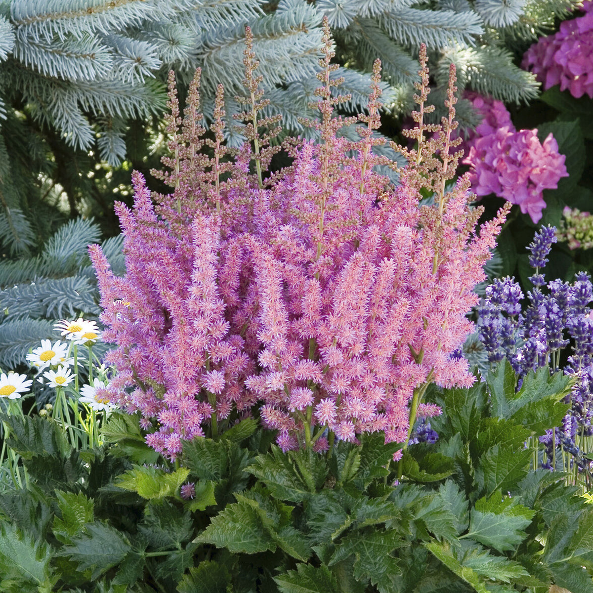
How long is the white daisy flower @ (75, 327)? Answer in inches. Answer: around 2.0 in
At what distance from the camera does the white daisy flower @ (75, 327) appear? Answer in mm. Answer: around 1185 mm
